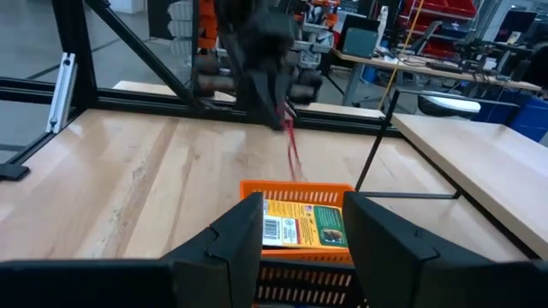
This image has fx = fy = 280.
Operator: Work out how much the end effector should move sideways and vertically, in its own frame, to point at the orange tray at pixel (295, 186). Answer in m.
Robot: 0.015 m to the right and 0.108 m down
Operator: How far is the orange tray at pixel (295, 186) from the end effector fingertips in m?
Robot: 0.253 m
